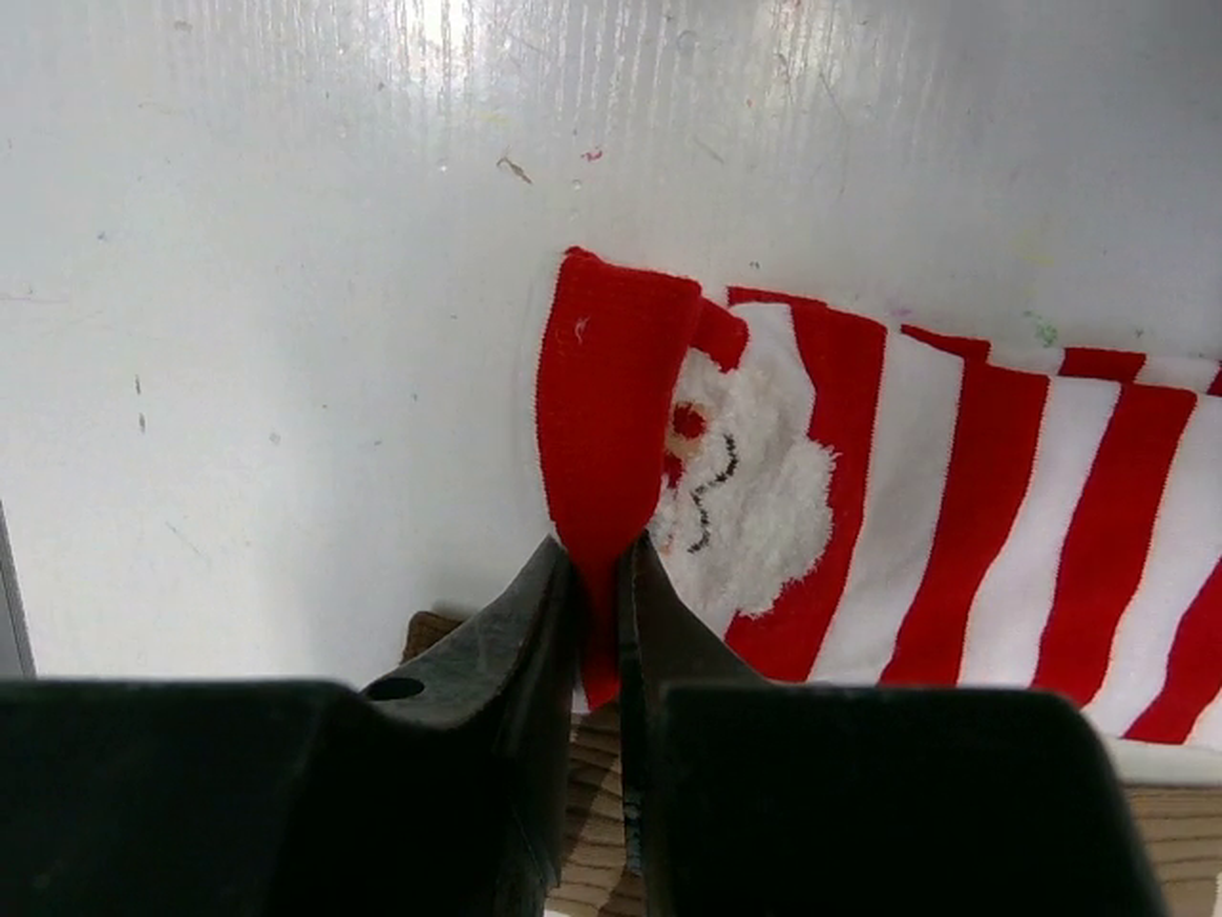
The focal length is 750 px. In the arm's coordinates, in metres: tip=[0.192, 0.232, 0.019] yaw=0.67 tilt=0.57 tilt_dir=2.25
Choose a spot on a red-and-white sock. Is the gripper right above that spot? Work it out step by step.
Red-and-white sock: at (881, 505)
Spot straight below the gripper: (602, 522)
Gap right in the picture ≈ 0.054 m
Gap up in the picture ≈ 0.009 m
Picture right, in the arm's axes = (cos(yaw), sin(yaw)) = (cos(0.67), sin(0.67)) = (0.784, 0.621)
Picture up, in the arm's axes = (-sin(yaw), cos(yaw)) = (-0.621, 0.784)
Move = gap right × picture right + gap up × picture up = 0.054 × (0.784, 0.621) + 0.009 × (-0.621, 0.784) = (0.037, 0.041) m
New position = tip + move = (0.192, 0.232) + (0.037, 0.041) = (0.229, 0.273) m
Length of the move = √(0.037² + 0.041²) = 0.055 m
Lined up (within 0.02 m)? 0.055 ≥ 0.02, so no
